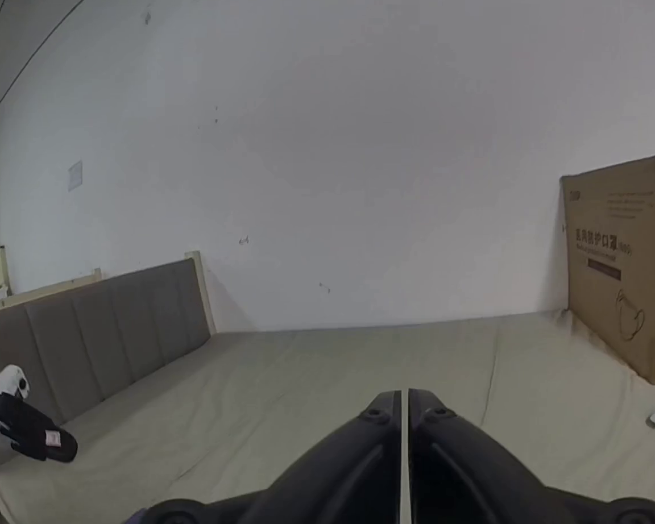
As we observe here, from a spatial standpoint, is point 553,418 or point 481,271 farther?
point 481,271

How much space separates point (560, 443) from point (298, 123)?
1.279 meters

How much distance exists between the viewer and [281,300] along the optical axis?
1330mm

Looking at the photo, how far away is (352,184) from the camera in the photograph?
1.164 m

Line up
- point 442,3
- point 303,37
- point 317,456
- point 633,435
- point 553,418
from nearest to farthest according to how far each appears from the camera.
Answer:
point 317,456 < point 633,435 < point 553,418 < point 442,3 < point 303,37

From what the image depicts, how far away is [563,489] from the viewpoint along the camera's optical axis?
29.2cm

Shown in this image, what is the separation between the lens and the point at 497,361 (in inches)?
28.27

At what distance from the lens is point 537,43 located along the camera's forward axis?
841 mm

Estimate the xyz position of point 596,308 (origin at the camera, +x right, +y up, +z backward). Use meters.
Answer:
(0.785, -0.144, -0.717)

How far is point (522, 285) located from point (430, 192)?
484mm

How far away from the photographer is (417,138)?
3.484 ft

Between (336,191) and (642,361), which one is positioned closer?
(642,361)

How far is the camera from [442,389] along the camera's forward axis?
662 millimetres

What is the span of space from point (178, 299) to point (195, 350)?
0.704ft

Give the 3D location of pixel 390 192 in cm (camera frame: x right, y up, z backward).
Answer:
(22.0, 24.9, -112.3)

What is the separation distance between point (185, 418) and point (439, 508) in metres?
0.818

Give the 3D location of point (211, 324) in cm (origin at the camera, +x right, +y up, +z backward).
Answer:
(-54.7, -28.1, -144.0)

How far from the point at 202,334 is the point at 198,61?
1262mm

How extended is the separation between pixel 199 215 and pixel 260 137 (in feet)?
1.454

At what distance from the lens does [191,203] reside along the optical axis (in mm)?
1412

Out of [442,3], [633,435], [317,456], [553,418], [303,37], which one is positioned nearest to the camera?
[317,456]

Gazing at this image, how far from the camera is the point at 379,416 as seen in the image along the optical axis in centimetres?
8.8

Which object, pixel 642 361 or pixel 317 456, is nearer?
pixel 317 456
